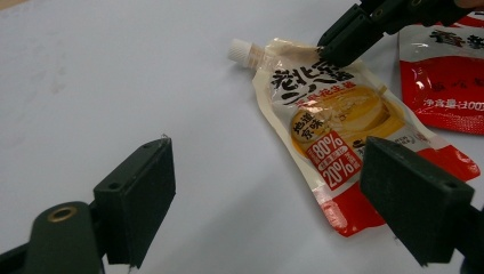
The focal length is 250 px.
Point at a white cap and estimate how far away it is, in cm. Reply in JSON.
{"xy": [239, 51], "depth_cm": 20.2}
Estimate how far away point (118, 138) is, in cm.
18.3
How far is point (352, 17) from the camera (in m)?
0.171
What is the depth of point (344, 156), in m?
0.141
